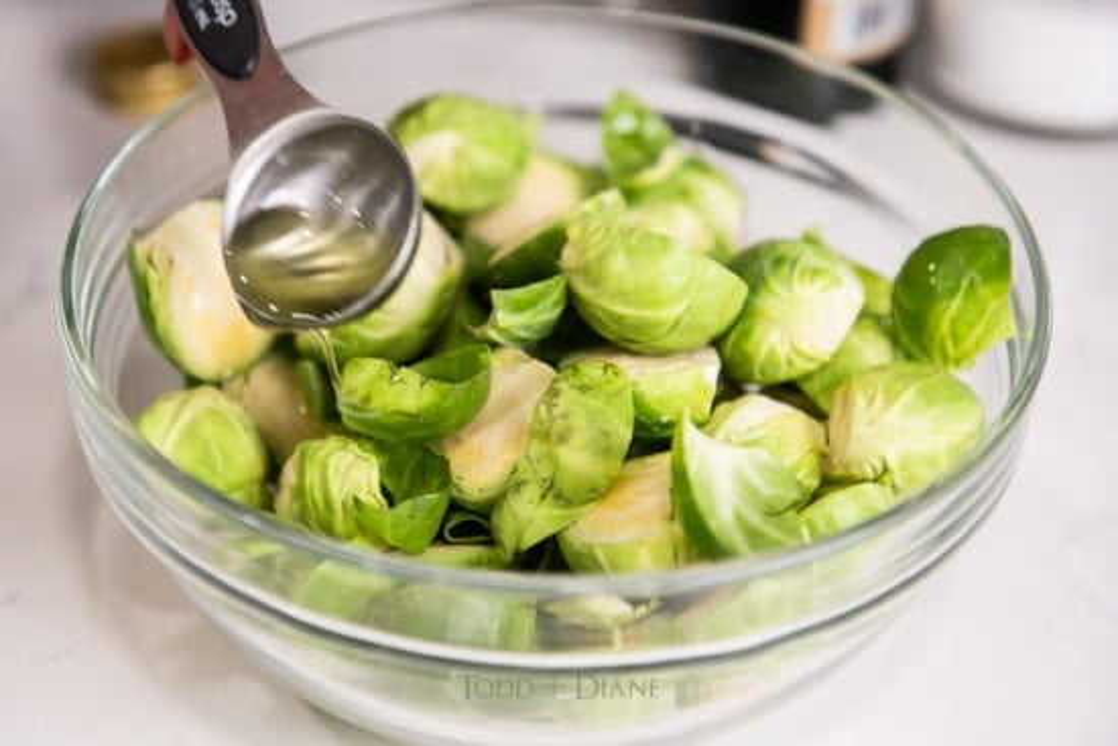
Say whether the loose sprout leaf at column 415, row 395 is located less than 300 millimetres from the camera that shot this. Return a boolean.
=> False
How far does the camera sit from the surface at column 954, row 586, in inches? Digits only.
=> 24.7
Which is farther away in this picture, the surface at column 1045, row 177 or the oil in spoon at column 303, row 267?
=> surface at column 1045, row 177
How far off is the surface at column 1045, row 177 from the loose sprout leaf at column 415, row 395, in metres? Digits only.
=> 0.279
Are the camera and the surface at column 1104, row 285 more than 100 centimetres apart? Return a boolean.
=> False
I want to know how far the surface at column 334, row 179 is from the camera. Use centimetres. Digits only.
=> 59.7
